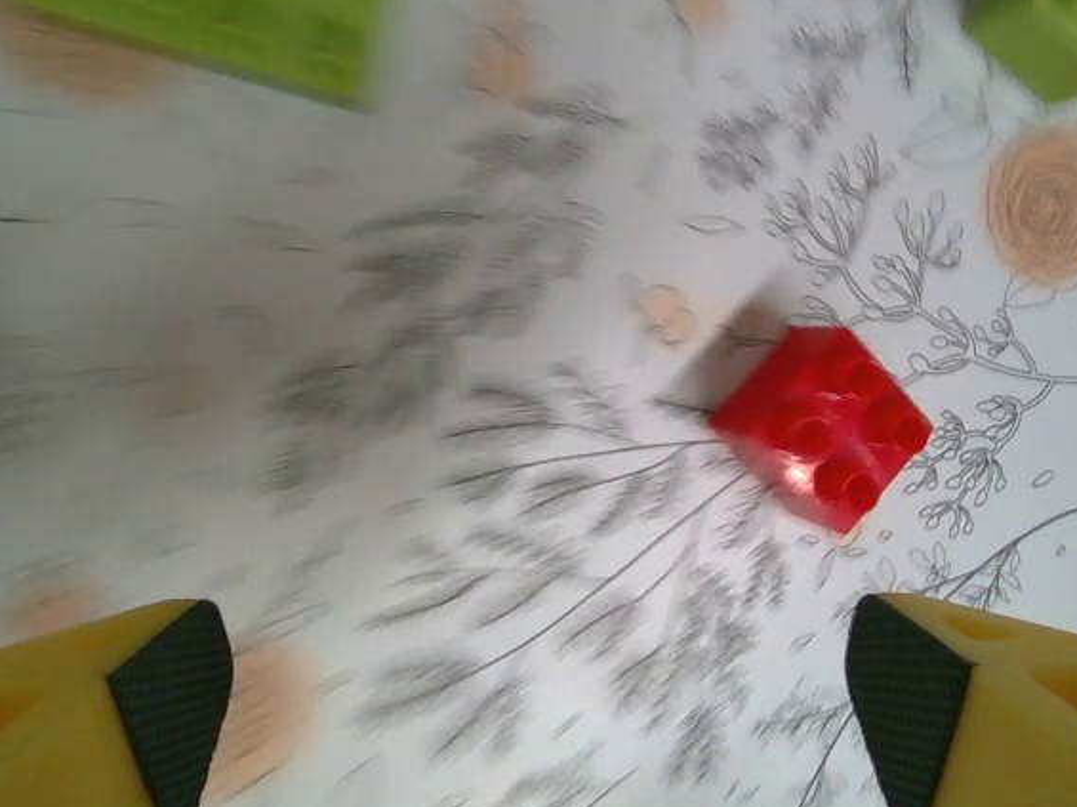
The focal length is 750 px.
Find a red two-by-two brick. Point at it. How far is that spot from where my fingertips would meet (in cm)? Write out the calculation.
Where the fingertips would meet: pixel (537, 633), depth: about 9.4 cm
Red two-by-two brick: pixel (818, 422), depth: about 14.8 cm
Forward = object depth - fingertip depth = 14.8 - 9.4 = 5.4 cm
Right of the fingertips: about 5.7 cm
Down from the fingertips: about -2.2 cm
Total distance = sqrt(forward^2 + right^2 + down^2) = sqrt(5.4^2 + 5.7^2 + (-2.2)^2) = 8.2 cm
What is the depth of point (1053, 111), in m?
0.183
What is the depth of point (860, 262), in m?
0.173
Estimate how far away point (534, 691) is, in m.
0.159
